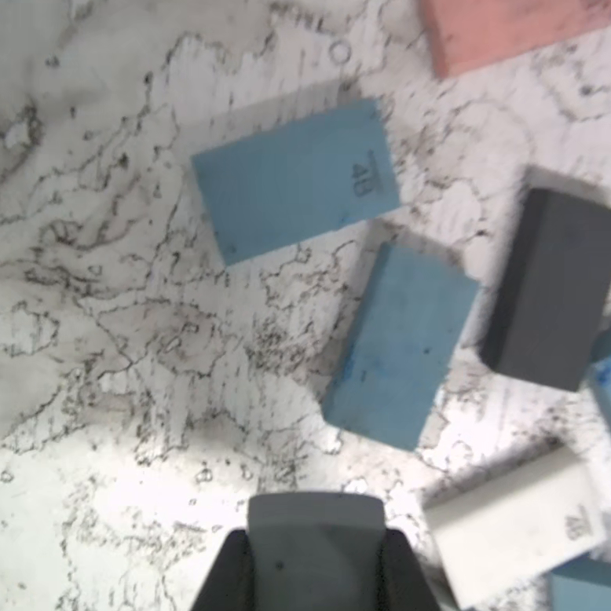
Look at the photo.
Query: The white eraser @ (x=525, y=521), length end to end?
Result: approx. 1.7 in
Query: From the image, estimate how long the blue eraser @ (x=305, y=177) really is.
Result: approx. 1.7 in
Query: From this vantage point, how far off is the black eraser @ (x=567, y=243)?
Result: approx. 5.0 in
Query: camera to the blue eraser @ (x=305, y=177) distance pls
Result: approx. 4.6 in
